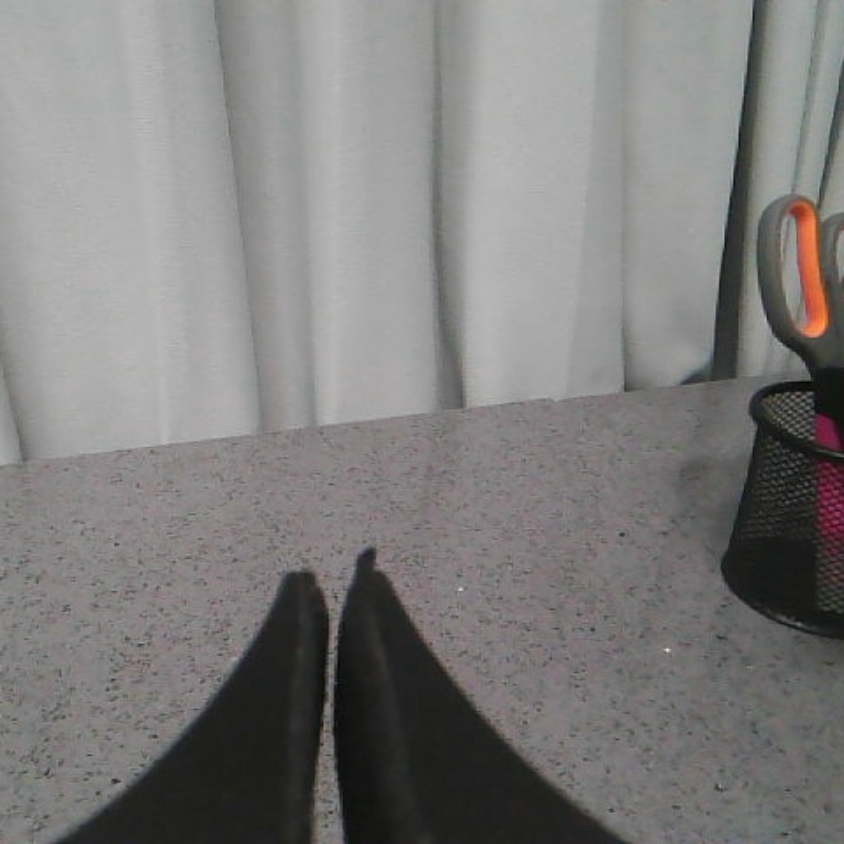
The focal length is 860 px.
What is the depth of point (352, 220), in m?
0.560
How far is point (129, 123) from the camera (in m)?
0.500
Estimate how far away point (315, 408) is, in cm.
62.6
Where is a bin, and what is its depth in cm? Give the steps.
Location: (816, 510)
Edges: (808, 382), (808, 630)
Size in the image = 630 − 382 = 248 px
Actual size ≈ 12.3 cm
Distance = focal length × actual size / size in the image = 860 × 12.3 / 248 = 42.7 cm
